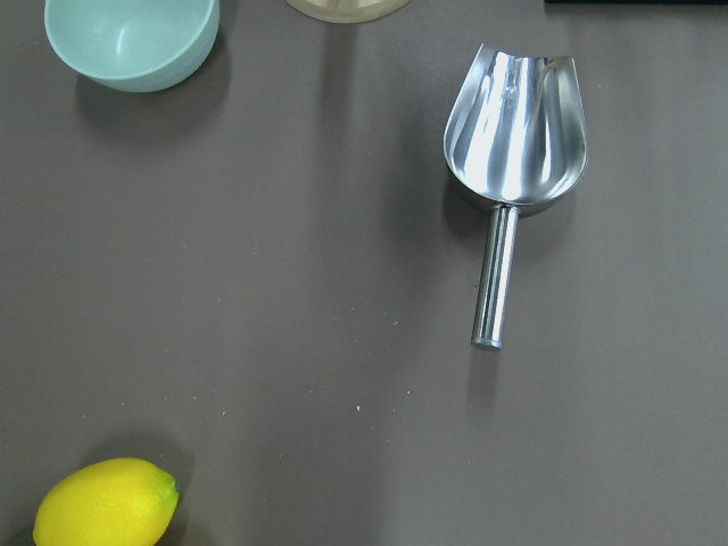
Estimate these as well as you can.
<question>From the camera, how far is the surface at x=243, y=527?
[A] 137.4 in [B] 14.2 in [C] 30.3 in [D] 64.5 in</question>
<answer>B</answer>
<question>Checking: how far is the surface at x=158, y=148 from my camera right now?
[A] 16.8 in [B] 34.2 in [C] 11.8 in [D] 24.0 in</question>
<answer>A</answer>
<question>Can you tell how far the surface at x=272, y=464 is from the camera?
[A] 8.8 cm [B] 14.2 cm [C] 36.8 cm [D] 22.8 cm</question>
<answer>C</answer>
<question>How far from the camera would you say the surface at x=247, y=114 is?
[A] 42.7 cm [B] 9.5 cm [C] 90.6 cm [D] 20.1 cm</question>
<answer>A</answer>
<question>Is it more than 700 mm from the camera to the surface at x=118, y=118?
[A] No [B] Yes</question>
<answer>A</answer>
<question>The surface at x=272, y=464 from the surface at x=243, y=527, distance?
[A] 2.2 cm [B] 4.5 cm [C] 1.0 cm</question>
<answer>B</answer>
